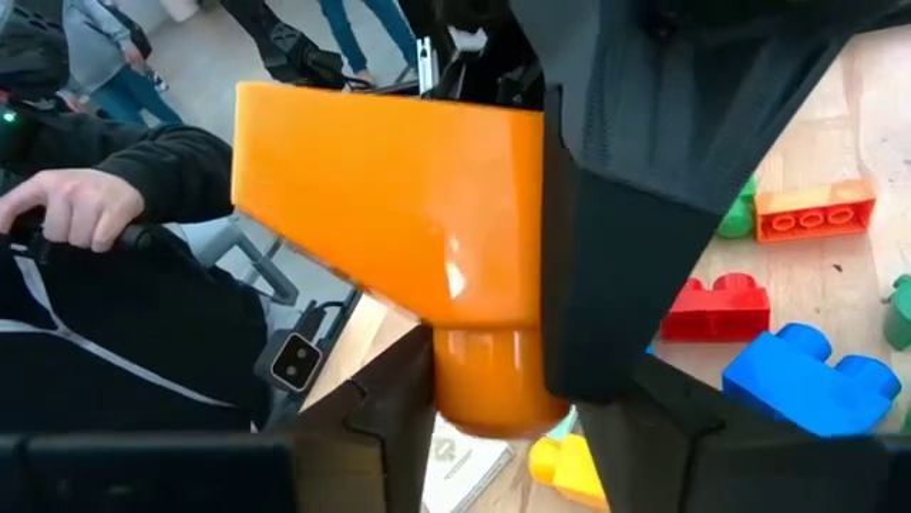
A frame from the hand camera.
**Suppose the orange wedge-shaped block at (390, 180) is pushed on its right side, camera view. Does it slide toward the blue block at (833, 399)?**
no

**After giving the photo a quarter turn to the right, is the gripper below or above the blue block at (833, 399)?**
above

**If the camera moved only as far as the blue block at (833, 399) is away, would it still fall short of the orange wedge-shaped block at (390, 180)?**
no

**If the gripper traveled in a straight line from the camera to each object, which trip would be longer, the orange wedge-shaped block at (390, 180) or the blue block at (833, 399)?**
the blue block

